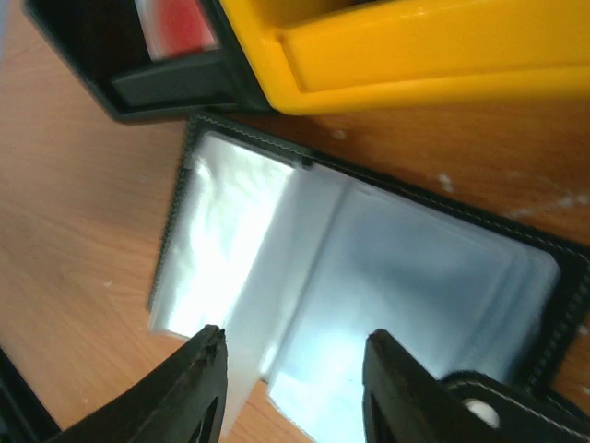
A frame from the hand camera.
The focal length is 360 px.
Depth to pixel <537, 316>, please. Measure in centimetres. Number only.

10.5

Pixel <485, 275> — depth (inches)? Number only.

4.4

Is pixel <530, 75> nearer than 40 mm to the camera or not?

Nope

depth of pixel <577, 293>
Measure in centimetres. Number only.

10.1

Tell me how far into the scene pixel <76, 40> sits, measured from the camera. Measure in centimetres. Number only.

17.6

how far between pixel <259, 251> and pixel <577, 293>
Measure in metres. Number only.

0.107

